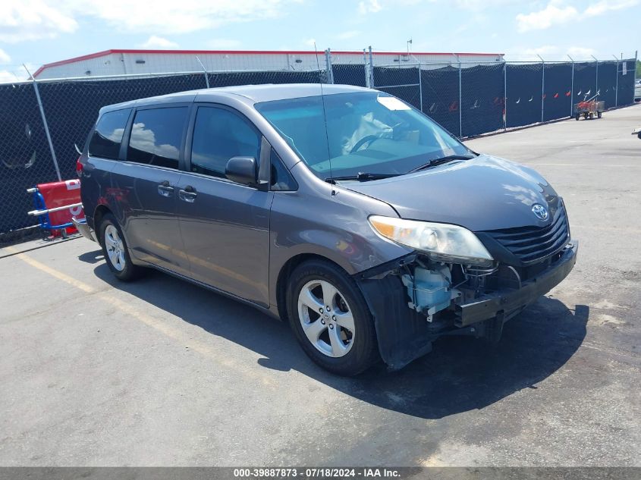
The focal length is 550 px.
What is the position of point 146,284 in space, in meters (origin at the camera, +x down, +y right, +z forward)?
(0.49, -1.91, 6.03)

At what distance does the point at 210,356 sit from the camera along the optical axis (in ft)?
13.8

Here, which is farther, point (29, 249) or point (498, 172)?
point (29, 249)

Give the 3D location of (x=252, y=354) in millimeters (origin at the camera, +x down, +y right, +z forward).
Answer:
(868, -512, 4184)

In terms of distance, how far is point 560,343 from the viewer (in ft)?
12.7

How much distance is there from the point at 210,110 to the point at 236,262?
128 centimetres

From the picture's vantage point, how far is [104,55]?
1972cm

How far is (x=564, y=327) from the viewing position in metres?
4.11

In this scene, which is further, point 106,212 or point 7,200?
point 7,200

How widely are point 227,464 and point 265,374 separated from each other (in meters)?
0.98

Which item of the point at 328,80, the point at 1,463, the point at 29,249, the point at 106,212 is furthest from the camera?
the point at 328,80

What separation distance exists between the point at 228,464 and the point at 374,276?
1299 millimetres

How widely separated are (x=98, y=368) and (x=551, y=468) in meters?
3.19

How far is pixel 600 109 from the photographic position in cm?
2467

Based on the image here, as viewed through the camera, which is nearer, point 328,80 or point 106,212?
point 106,212

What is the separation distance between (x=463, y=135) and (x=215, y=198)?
16.1 meters

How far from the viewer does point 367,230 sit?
3305mm

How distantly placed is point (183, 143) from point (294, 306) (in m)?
1.83

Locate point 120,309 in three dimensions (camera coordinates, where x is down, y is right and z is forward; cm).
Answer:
(67, -195, 538)

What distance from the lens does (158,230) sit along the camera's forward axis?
5.05 metres

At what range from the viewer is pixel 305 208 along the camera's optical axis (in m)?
3.64

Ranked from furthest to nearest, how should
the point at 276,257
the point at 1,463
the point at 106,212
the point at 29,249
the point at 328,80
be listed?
the point at 328,80 > the point at 29,249 > the point at 106,212 > the point at 276,257 > the point at 1,463

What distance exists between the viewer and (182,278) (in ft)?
16.6
